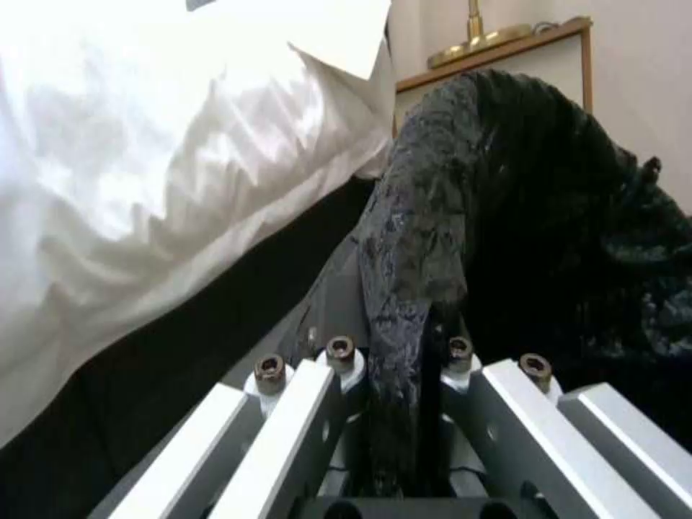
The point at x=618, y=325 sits 21.5 centimeters from the camera.
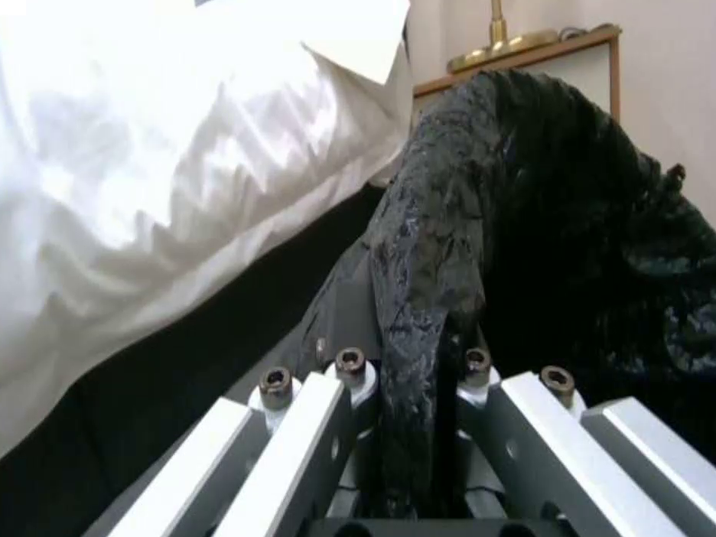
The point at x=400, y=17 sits 56.6 centimeters from the camera.
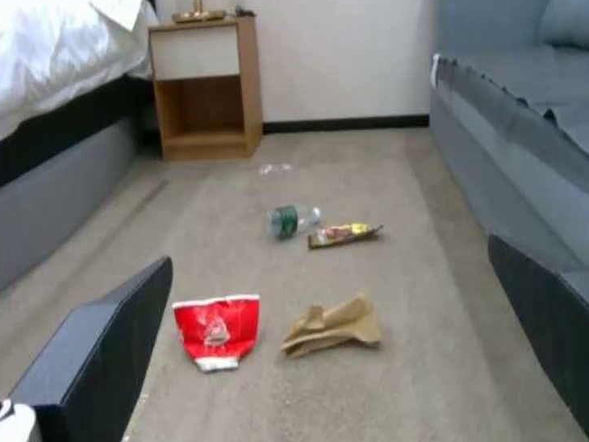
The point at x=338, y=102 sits 195.3 centimeters from the camera.
